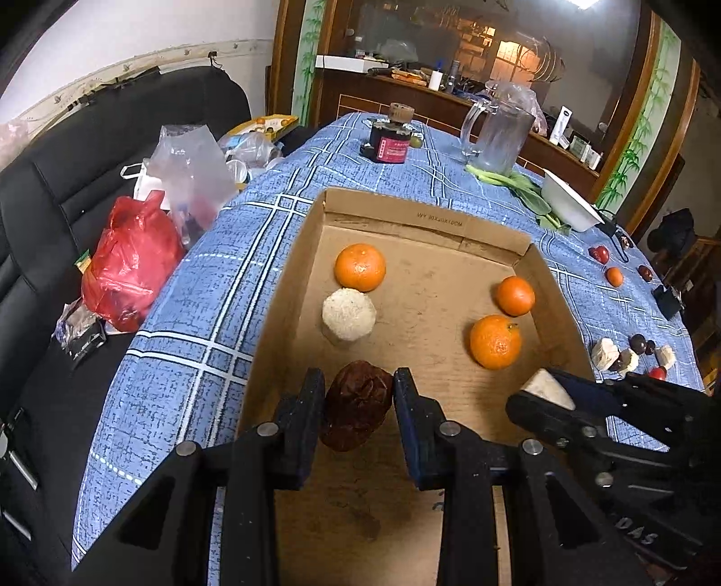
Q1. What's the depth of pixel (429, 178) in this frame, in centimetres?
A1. 32.6 cm

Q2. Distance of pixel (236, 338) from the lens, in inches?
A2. 5.8 in

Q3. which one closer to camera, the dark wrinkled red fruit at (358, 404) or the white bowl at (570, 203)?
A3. The dark wrinkled red fruit

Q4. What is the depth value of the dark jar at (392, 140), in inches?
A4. 12.7 in

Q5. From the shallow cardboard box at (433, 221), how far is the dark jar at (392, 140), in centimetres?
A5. 17.8 cm

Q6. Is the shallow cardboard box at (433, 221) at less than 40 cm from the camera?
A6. Yes

